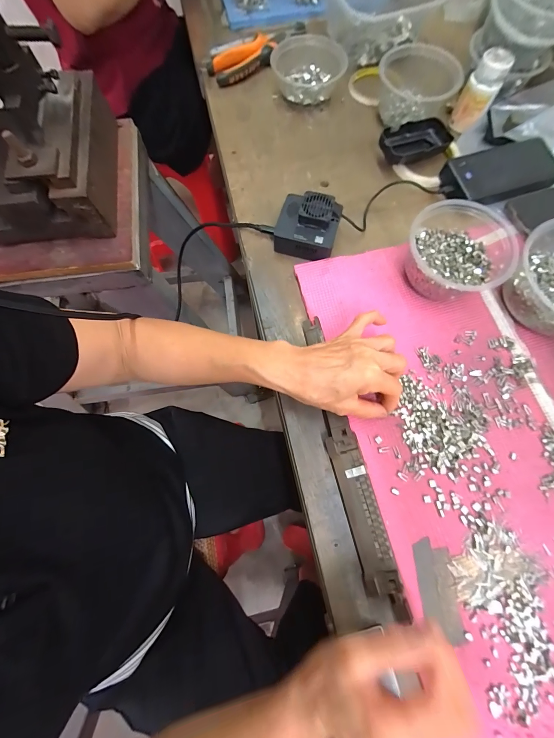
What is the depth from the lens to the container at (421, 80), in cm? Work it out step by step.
Opposite edges: (379, 78), (464, 78)
Real size across the view ≈ 12.9 cm
Apparent size = 464 - 379 = 85 px
Focal length ≈ 300 px
Distance = focal length * real size / apparent size = 300 * 12.9 / 85 = 45.5 cm
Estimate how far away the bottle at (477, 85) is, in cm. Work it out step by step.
Opposite edges: (504, 48), (456, 133)
Real size across the view ≈ 14.1 cm
Apparent size = sqrt((504 - 456)^2 + (133 - 48)^2) = 98 px
Distance = focal length * real size / apparent size = 300 * 14.1 / 98 = 43.2 cm
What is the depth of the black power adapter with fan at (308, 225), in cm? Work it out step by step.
Opposite edges: (315, 191), (297, 258)
Real size across the view ≈ 9.1 cm
Apparent size = sqrt((315 - 297)^2 + (258 - 191)^2) = 69 px
Distance = focal length * real size / apparent size = 300 * 9.1 / 69 = 39.6 cm
